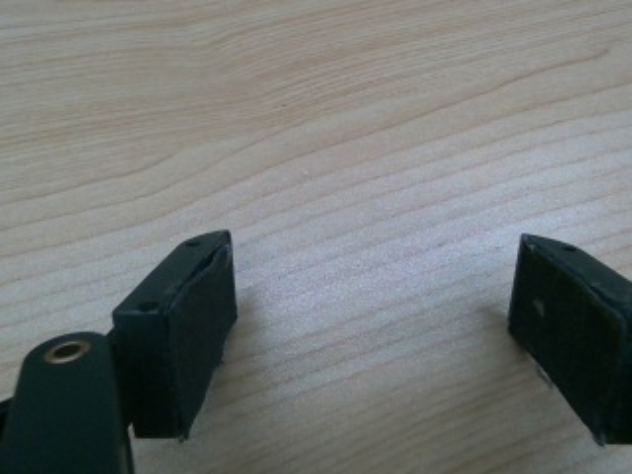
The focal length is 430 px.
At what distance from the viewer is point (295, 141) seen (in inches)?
5.59

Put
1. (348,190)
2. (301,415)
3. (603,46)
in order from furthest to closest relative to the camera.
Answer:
(603,46)
(348,190)
(301,415)

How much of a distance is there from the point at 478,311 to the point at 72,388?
0.318 ft

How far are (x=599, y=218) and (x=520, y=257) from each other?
5.7cm

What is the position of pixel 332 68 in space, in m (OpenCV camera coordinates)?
(0.006, -0.061, 0.155)

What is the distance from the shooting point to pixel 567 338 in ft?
0.248

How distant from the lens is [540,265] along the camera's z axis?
3.28 inches

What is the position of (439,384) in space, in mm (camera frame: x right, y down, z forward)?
(32, 38, 108)

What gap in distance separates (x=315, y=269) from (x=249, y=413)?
0.041m

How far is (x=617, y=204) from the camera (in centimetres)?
12.9

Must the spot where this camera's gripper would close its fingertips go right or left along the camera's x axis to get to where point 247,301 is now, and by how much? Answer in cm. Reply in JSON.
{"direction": "left", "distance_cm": 3.3}

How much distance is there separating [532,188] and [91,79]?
15.6cm

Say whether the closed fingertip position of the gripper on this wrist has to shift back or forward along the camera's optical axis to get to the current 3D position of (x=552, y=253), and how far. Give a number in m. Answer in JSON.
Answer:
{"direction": "back", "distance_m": 0.032}

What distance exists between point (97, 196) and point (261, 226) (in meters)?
0.053

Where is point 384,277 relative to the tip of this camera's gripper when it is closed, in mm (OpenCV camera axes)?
(5, 4, 8)

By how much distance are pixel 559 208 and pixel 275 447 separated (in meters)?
0.107

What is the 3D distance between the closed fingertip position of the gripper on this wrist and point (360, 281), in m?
0.009

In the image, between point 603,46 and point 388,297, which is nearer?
point 388,297

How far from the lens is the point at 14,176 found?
0.455 ft

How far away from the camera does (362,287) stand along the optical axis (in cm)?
12.0

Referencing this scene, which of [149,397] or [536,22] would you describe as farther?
[536,22]

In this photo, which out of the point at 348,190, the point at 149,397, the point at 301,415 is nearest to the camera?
the point at 149,397

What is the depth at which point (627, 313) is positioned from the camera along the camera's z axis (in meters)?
0.063

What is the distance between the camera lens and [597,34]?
16.0 centimetres

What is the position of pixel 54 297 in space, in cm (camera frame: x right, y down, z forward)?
(-7.2, 1.7, 12.1)

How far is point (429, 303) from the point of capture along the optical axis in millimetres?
117

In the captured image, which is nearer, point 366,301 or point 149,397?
point 149,397
